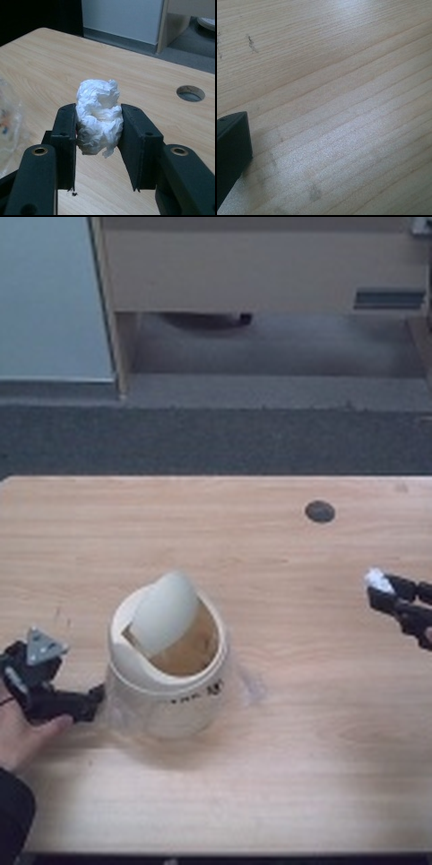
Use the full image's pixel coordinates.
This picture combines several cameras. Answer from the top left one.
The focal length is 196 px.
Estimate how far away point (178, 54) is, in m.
1.570
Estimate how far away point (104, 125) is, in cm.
9.4
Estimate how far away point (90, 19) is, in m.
1.836
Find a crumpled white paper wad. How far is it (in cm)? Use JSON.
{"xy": [98, 117], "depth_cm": 9.8}
